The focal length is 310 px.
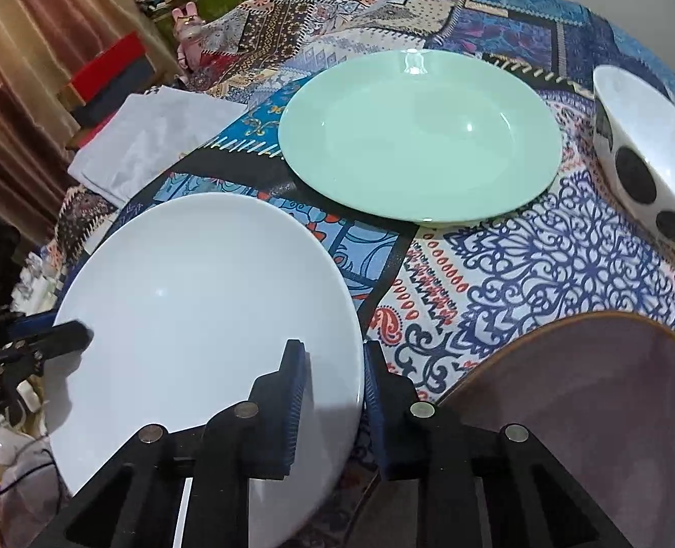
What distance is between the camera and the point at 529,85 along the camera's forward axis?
0.178m

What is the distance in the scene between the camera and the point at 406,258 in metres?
0.142

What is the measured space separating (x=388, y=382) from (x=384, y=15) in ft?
2.034

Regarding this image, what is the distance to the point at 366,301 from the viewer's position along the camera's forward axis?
0.136 metres

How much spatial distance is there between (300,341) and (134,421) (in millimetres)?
105

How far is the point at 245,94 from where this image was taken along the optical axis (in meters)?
0.523

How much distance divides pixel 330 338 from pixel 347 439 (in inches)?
1.54

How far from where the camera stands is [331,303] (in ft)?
0.408

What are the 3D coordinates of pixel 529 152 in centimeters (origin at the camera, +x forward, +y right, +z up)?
(15.3, 11.6, 7.3)

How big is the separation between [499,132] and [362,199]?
0.111m

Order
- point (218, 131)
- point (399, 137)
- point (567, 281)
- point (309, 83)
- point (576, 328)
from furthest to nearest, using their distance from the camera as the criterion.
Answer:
point (218, 131), point (309, 83), point (399, 137), point (567, 281), point (576, 328)

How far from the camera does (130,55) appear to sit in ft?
1.987

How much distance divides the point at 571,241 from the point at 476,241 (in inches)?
1.92

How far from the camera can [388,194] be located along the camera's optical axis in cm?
15.4

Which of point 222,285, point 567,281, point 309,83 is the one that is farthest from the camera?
point 309,83

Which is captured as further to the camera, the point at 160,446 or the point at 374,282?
the point at 374,282

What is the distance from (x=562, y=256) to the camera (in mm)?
115

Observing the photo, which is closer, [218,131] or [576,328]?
[576,328]

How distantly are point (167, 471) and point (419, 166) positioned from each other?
178 mm

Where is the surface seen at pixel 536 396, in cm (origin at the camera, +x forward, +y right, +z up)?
(8.8, 7.0, -4.3)

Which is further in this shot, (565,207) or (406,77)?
(406,77)

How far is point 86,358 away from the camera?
5.50 inches

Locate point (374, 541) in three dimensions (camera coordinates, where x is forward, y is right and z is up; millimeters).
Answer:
(75, 13, -88)
